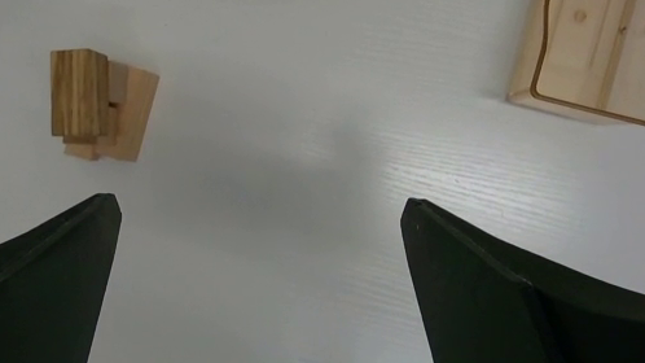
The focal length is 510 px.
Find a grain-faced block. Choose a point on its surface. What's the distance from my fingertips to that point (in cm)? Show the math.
Where the fingertips would meet: pixel (256, 210), depth ≈ 14.9 cm
Grain-faced block: pixel (79, 70), depth ≈ 34.7 cm
Ahead = object depth − fingertip depth = 34.7 − 14.9 = 19.8 cm
Right of the fingertips ≈ -12.4 cm
Down from the fingertips ≈ -6.6 cm
Straight-line distance = √(ahead² + right² + down²) = √(19.8² + (-12.4)² + (-6.6)²) = 24.3 cm
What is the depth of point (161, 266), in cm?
42.5
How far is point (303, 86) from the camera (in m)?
0.41
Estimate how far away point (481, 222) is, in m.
0.39
